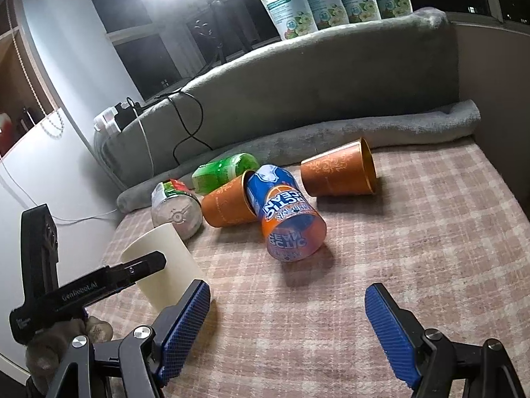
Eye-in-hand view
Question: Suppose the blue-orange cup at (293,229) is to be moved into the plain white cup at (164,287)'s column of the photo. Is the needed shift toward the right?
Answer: no

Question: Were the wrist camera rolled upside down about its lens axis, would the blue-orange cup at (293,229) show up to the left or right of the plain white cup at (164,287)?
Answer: left

